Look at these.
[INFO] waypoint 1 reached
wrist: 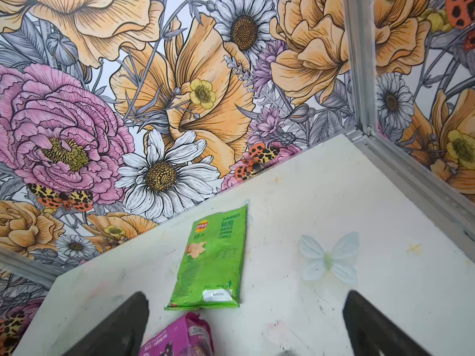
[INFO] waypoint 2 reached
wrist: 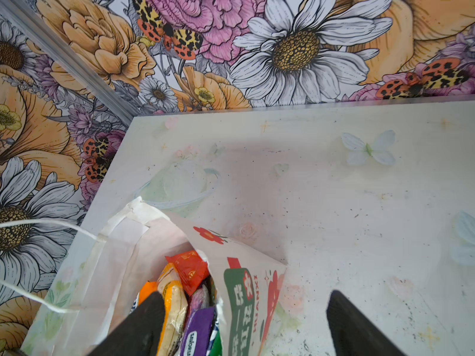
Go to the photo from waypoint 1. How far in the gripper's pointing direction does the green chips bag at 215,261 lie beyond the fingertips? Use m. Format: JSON {"result_m": 0.258}
